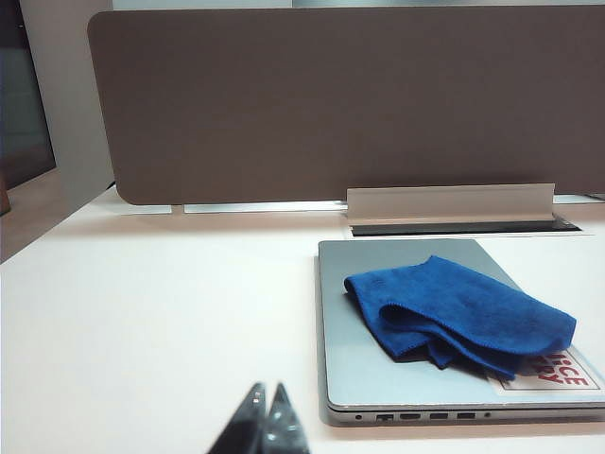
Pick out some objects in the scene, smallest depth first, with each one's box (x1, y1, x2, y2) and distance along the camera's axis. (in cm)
- silver laptop: [319, 239, 605, 426], 34.5 cm
- blue cloth: [344, 256, 576, 379], 39.6 cm
- brown desk divider panel: [89, 6, 605, 204], 72.5 cm

